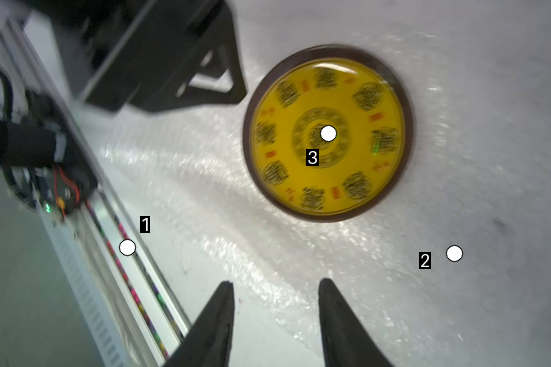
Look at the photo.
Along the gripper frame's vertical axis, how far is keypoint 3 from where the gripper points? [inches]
0.9 in up
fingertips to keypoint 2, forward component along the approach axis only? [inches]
Approximately 2.7 in
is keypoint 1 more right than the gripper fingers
Nope
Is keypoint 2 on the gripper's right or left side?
Right
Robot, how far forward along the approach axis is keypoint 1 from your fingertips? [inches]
Approximately 6.1 in
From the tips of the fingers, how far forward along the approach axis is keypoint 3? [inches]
Approximately 5.7 in
